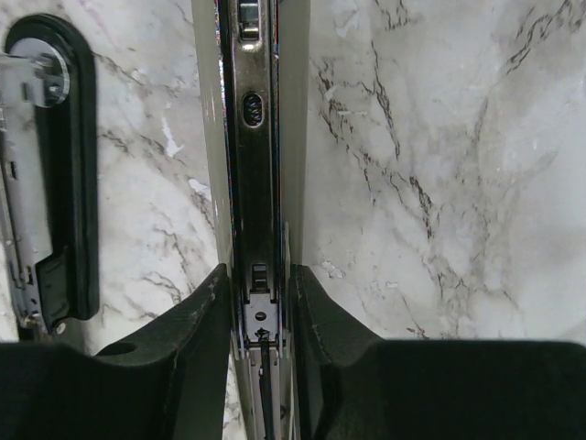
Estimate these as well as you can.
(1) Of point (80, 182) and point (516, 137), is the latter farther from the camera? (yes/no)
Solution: no
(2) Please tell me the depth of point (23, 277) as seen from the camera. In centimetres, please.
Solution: 19.4
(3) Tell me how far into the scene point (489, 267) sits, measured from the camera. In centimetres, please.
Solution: 18.3
